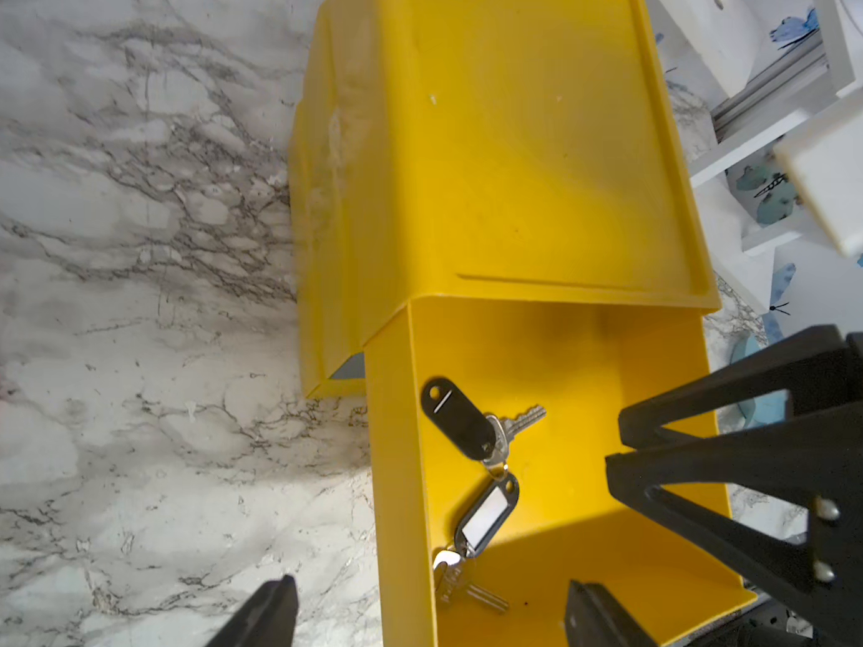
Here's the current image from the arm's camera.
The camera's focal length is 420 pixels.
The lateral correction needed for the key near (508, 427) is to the right.
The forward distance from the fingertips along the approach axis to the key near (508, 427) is 4.9 in.
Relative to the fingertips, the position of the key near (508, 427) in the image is higher.
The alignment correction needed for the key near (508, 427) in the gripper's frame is 1.7 in to the right and 1.8 in down.
